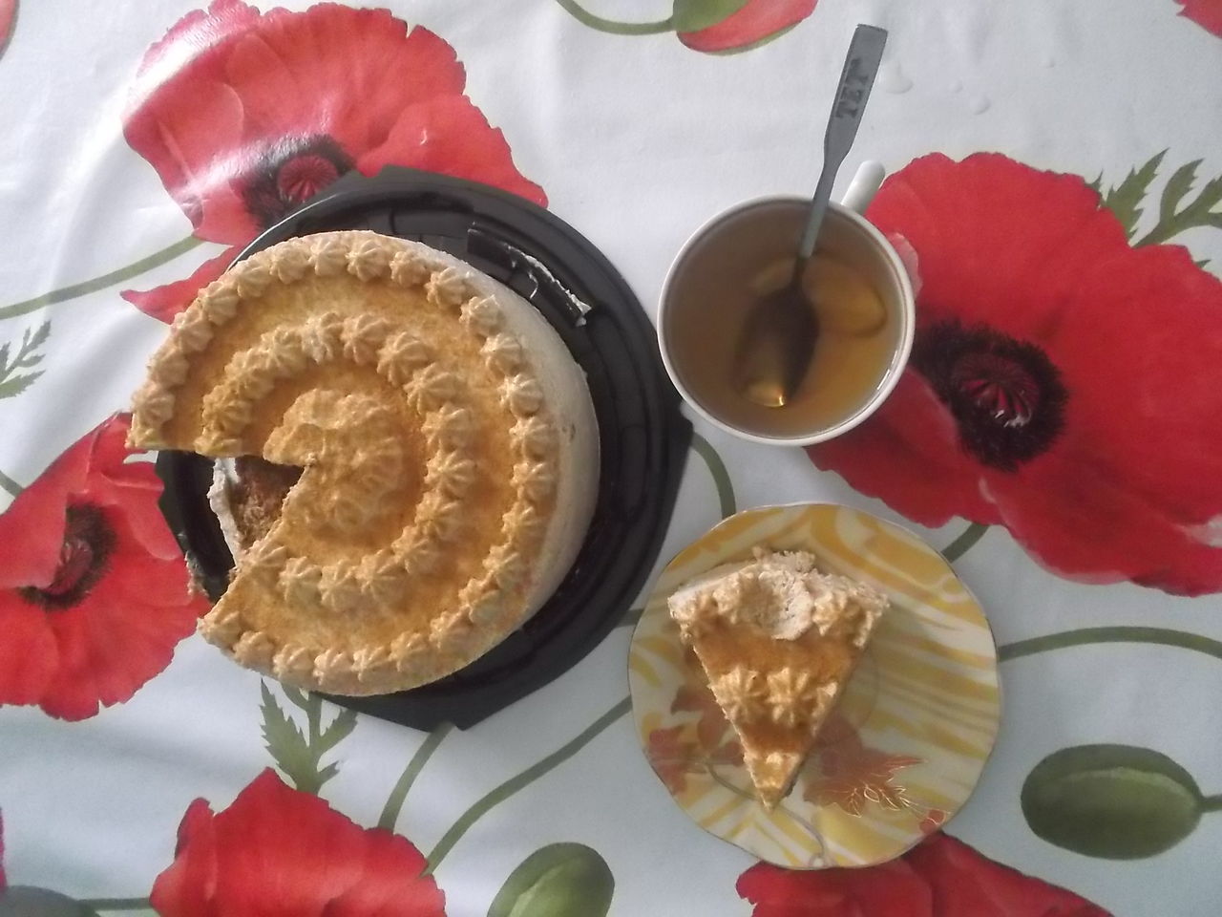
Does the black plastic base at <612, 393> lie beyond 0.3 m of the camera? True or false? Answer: True.
